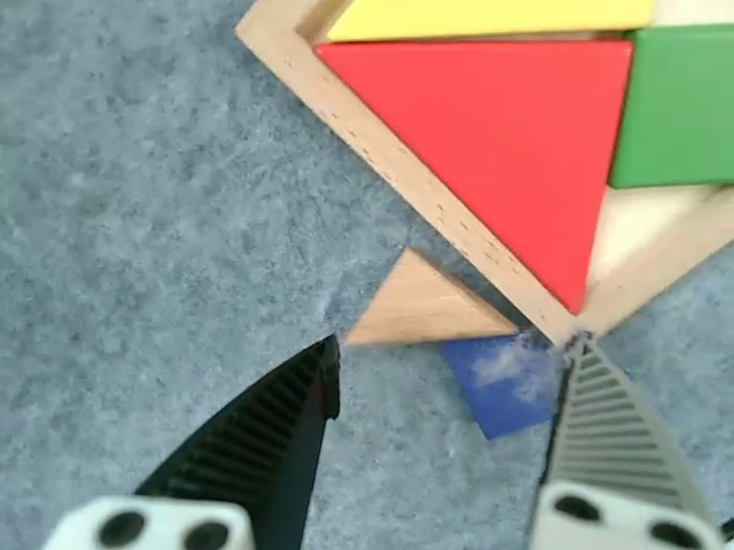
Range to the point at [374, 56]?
The point at [374, 56] has a depth from the camera of 11.2 cm.

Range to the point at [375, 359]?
The point at [375, 359] has a depth from the camera of 15.9 cm.

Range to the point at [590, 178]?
The point at [590, 178] has a depth from the camera of 12.4 cm.

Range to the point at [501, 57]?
The point at [501, 57] has a depth from the camera of 11.2 cm.

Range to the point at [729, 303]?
The point at [729, 303] has a depth from the camera of 15.1 cm.

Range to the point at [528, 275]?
The point at [528, 275] has a depth from the camera of 13.7 cm.

